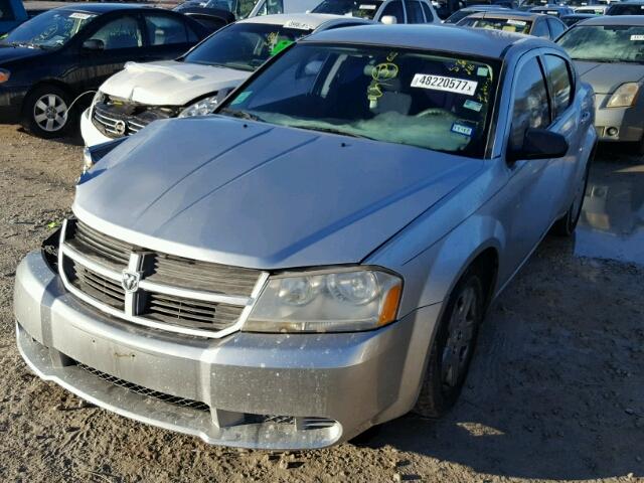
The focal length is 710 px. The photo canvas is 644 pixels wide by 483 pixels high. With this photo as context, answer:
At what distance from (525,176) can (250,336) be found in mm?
1961

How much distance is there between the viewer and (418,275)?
105 inches

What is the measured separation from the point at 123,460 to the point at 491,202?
196 centimetres

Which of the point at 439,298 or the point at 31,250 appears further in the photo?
the point at 31,250

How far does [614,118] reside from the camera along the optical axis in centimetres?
820

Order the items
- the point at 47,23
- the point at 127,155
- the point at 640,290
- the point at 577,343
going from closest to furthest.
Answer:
the point at 127,155
the point at 577,343
the point at 640,290
the point at 47,23

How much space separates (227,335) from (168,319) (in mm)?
254

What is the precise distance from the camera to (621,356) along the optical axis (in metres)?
3.89

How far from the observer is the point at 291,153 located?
331cm

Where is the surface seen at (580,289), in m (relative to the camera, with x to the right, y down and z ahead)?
(1.73, 0.32, 4.78)

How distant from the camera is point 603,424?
3.27m

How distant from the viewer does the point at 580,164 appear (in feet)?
17.2

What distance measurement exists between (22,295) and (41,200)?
3326 mm

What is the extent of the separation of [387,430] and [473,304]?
70cm

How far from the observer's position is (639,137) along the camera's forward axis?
328 inches

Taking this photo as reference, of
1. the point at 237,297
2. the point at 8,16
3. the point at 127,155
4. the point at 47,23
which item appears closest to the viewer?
the point at 237,297

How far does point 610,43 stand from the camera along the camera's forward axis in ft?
30.6

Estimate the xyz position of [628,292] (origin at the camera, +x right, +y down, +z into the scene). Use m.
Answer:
(2.03, 0.34, 4.74)

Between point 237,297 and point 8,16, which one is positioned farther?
point 8,16

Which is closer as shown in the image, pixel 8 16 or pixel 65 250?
pixel 65 250

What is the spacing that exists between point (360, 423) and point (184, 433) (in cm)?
64

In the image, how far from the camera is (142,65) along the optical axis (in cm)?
740

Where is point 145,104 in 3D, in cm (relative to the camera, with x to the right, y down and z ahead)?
(-167, -130, 673)
